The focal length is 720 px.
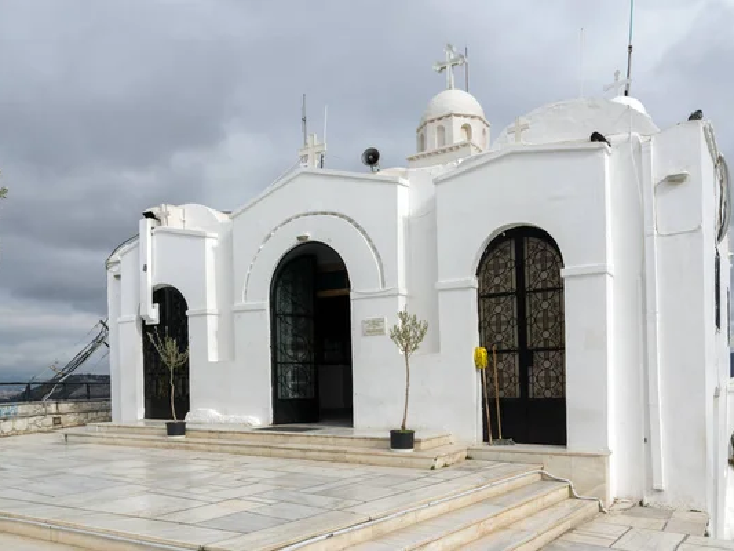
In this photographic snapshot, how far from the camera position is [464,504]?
803cm

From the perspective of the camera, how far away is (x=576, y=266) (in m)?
10.0

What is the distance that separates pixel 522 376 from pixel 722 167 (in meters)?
5.02

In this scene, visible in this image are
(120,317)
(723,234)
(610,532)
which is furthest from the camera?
(120,317)

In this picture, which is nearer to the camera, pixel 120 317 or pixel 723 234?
pixel 723 234

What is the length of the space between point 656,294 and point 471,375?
2842mm

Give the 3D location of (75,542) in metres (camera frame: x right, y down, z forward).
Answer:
(-2.59, 2.37, 6.33)

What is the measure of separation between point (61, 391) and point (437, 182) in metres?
12.5

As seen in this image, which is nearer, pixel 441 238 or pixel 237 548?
pixel 237 548

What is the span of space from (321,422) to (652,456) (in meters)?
6.27

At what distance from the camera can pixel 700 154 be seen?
977 cm

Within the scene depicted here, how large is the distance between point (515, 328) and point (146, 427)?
7.39 m

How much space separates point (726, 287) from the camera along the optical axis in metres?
13.3

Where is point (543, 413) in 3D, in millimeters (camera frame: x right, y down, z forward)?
(2563, 2013, 10489)

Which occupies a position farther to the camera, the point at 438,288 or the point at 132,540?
the point at 438,288

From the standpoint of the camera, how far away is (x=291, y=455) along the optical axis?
36.1ft

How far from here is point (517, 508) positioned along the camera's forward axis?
8.20 m

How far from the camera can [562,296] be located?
1037 centimetres

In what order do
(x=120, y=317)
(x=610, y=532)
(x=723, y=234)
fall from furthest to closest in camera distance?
1. (x=120, y=317)
2. (x=723, y=234)
3. (x=610, y=532)

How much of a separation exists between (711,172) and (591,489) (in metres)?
5.09

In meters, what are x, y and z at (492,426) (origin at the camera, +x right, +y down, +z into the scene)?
(1.90, 2.28, 10.90)

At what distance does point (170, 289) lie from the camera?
50.5 ft

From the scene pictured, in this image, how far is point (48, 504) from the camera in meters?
7.60
